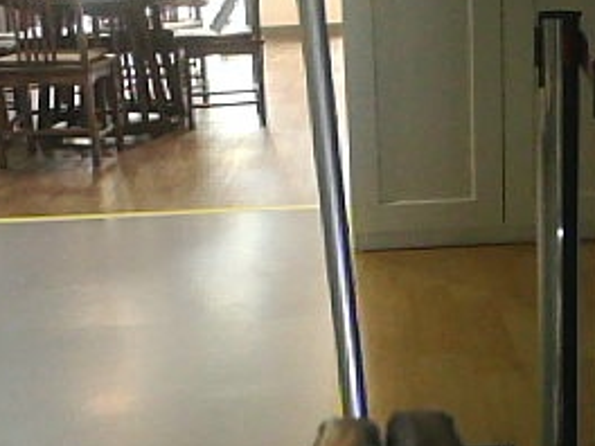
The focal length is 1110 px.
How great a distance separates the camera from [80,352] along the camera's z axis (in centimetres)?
282.6

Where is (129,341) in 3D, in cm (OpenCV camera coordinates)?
(-42.2, 29.9, 286.7)

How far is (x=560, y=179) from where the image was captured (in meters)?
1.510

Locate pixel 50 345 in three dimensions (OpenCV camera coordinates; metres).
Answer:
(-0.619, 0.310, 2.879)

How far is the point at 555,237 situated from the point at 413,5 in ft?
6.107

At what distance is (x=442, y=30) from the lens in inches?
129.65

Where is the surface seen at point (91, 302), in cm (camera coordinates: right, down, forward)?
(-57.3, 22.3, 317.5)

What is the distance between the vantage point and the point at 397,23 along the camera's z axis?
329.3 centimetres

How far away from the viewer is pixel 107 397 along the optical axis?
2.541m

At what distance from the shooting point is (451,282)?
3112mm

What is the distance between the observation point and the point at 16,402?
8.386 ft

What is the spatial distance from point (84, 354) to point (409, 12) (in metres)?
1.363

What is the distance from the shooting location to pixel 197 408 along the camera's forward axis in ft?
7.970

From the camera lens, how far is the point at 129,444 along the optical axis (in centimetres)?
229.8
